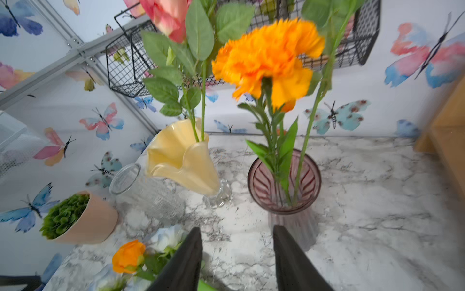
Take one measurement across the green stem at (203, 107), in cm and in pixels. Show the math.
Actual span ≈ 13.9 cm
Edge pixels: (203, 140), (204, 60)
Span in the image = √((204 - 203)² + (140 - 60)²) = 80 px
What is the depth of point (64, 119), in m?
0.578
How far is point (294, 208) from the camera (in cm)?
19.8
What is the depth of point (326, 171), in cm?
42.9
